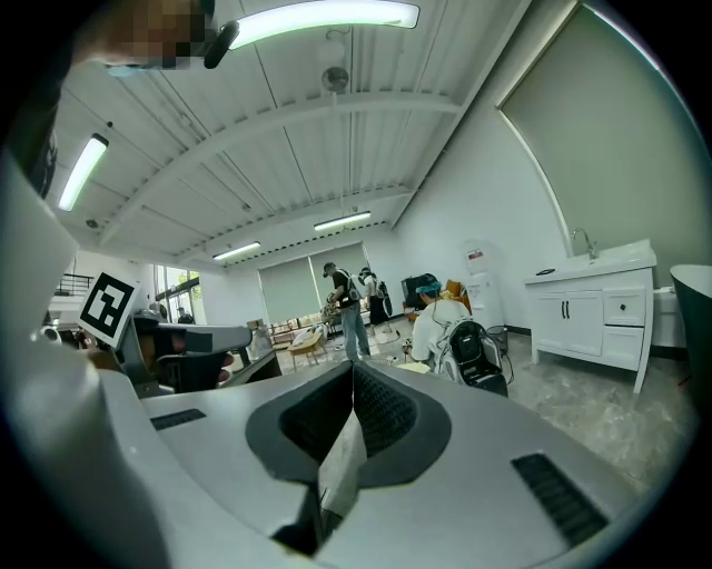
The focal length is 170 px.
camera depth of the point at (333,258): 437.2 cm
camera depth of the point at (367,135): 168.8 cm
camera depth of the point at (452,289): 264.7 cm
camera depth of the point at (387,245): 447.1 cm
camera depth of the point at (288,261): 437.5 cm
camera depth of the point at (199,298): 414.9 cm
